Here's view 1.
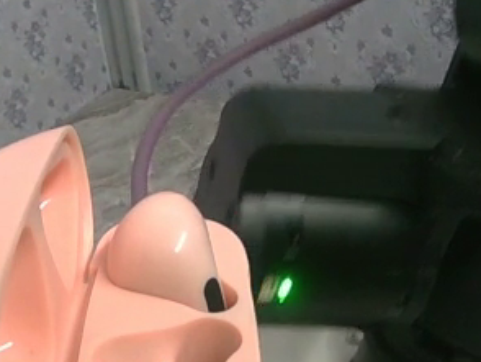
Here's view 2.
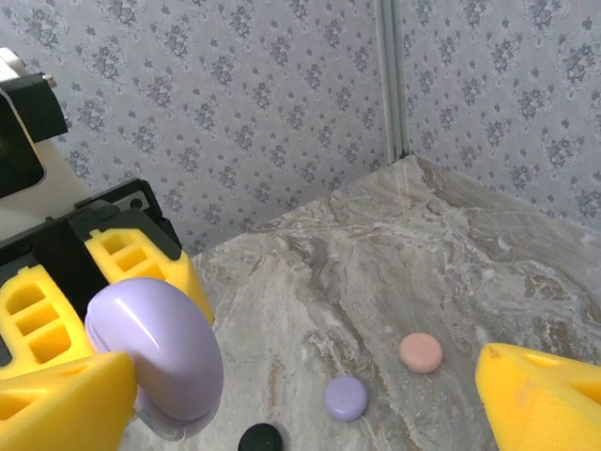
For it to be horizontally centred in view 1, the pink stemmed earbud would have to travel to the right.
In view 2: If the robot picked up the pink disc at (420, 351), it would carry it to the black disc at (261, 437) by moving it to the left in the frame.
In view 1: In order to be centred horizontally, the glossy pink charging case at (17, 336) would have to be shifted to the right.
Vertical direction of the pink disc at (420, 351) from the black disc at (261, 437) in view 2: up
